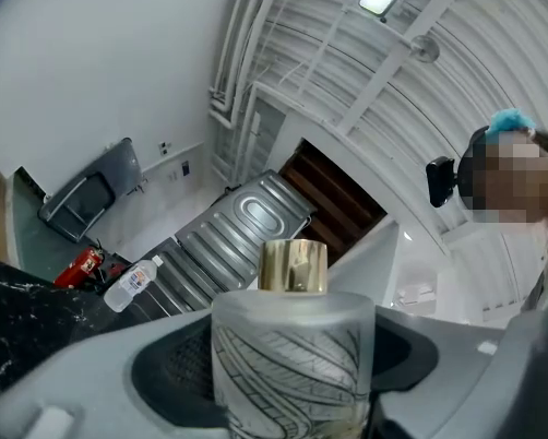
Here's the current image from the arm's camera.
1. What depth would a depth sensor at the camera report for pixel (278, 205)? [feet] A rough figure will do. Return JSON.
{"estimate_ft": 4}
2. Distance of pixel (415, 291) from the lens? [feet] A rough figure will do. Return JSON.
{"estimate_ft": 6}
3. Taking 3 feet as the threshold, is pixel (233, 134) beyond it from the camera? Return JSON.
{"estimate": true}
